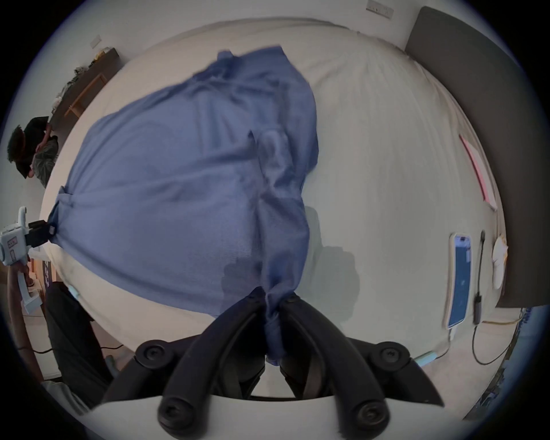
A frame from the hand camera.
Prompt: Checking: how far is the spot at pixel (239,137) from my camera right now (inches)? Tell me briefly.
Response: Approximately 6.9 inches.

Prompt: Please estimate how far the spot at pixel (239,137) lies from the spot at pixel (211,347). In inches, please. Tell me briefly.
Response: 7.8 inches or so.

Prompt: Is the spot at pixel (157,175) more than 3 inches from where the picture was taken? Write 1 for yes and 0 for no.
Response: 1

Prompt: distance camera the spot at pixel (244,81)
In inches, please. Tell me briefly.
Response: About 7.7 inches.

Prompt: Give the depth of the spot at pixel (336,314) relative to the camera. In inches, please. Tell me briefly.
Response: Around 5.8 inches.

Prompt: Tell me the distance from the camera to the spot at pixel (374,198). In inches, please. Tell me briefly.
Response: 6.7 inches or so.

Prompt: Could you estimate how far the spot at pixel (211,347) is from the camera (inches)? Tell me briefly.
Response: Close to 1.9 inches.

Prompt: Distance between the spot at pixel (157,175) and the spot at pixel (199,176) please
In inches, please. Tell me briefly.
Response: Approximately 2.7 inches.

